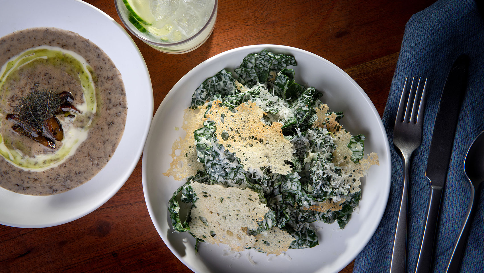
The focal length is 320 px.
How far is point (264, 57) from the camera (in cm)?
29.0
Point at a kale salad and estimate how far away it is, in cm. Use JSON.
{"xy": [263, 160], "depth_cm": 26.2}
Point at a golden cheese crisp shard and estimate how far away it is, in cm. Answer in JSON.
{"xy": [343, 150], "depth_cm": 27.9}
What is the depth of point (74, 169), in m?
0.326
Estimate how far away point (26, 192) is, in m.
0.331
